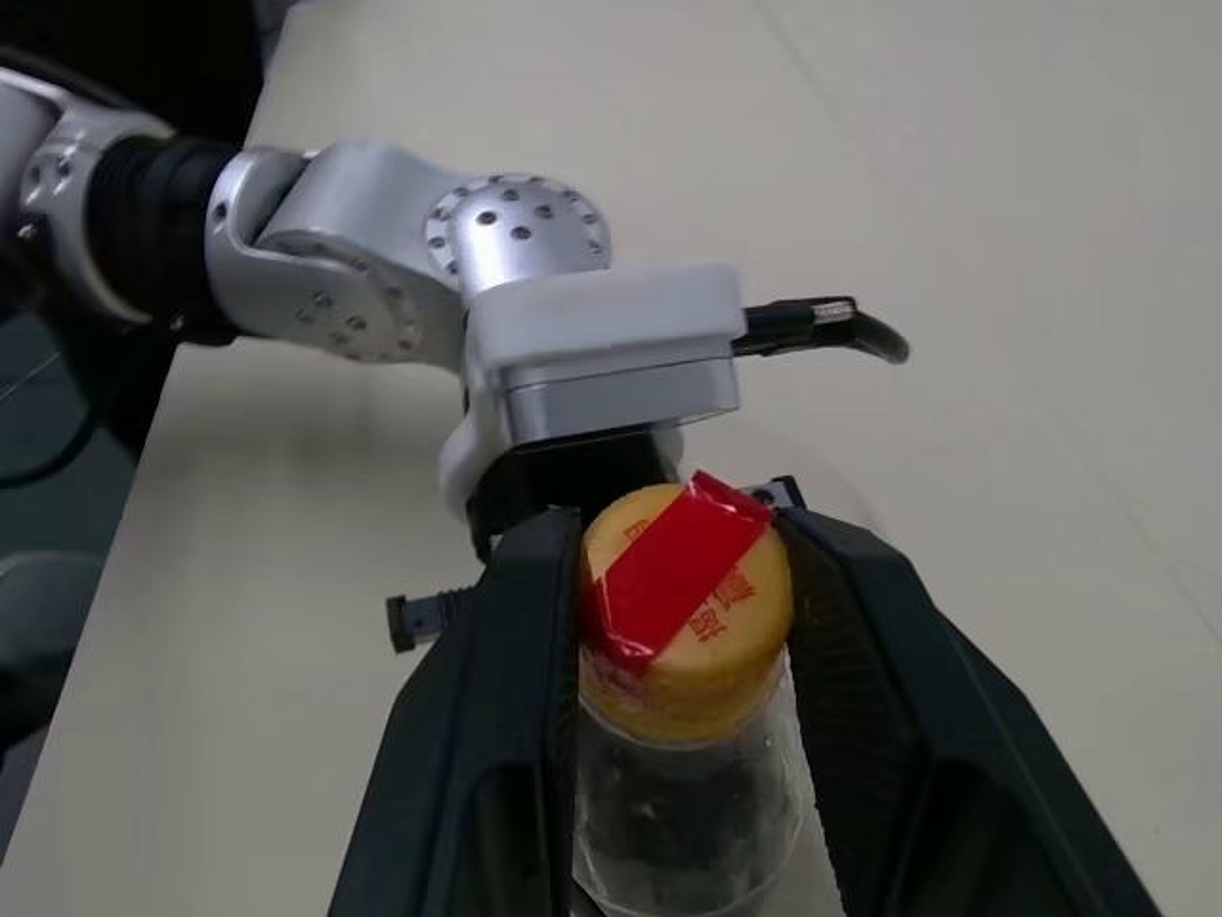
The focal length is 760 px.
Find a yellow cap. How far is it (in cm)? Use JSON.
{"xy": [701, 686], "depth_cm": 8.2}
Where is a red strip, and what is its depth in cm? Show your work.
Pixel: (690, 549)
Opposite edges: (599, 651), (736, 491)
Apparent size = √((736 - 599)² + (651 - 491)²) = 211 px
Physical size ≈ 2.6 cm
Distance from the camera = focal length · physical size / apparent size = 760 · 2.6 / 211 = 9.4 cm
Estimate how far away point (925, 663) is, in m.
0.07
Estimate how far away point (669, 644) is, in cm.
8.2
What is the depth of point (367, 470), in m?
0.32
